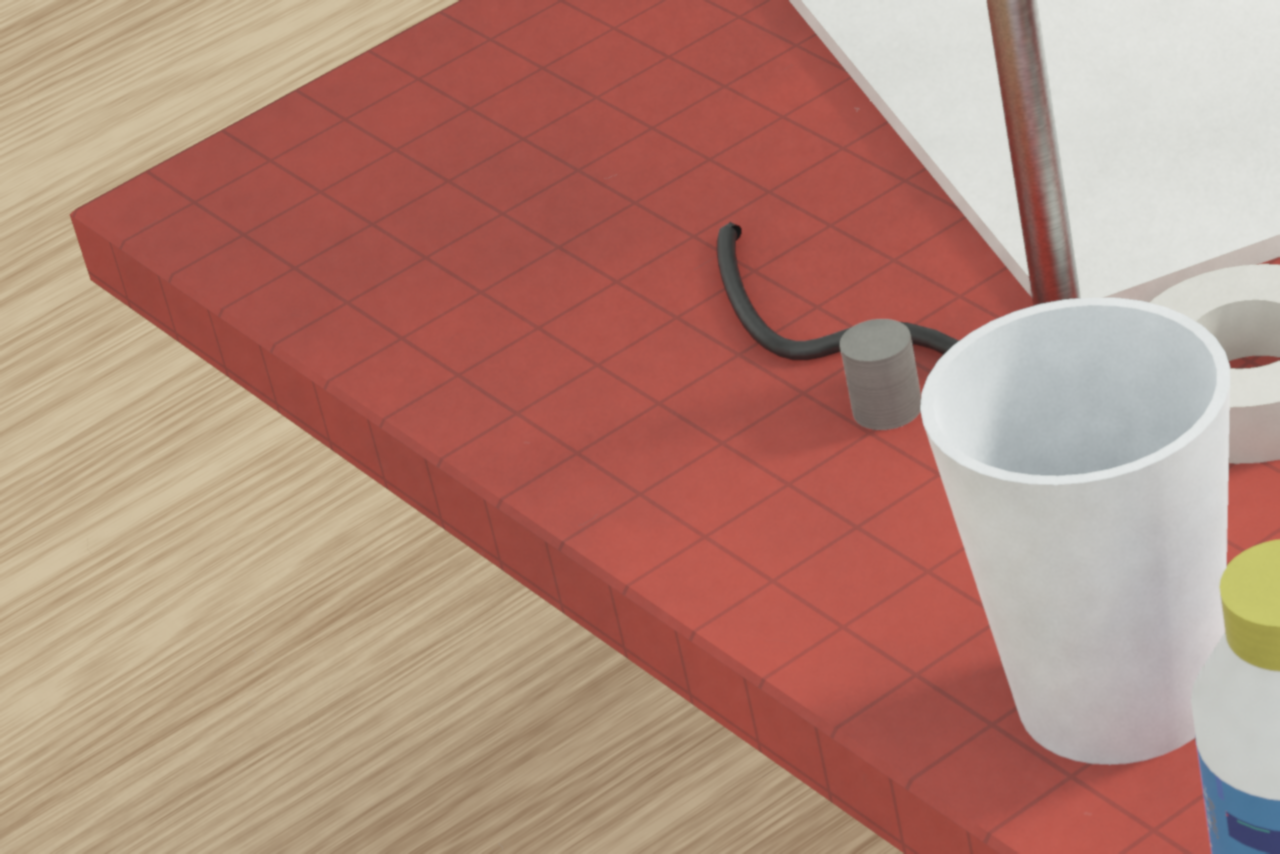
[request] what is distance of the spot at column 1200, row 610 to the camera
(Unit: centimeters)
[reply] about 98.5 centimetres
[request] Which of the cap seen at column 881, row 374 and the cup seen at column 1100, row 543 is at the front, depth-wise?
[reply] the cup
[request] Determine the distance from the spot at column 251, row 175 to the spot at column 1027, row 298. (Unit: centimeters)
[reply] about 27.4 centimetres
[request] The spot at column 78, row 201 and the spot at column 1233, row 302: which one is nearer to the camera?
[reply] the spot at column 1233, row 302
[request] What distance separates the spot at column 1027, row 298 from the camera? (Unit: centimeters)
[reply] about 117.3 centimetres
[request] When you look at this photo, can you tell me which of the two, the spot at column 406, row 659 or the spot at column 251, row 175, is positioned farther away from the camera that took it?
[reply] the spot at column 406, row 659
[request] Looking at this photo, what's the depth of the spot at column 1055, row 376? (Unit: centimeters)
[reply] about 100.8 centimetres
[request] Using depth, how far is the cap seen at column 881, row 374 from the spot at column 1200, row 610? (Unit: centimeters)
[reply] about 16.5 centimetres
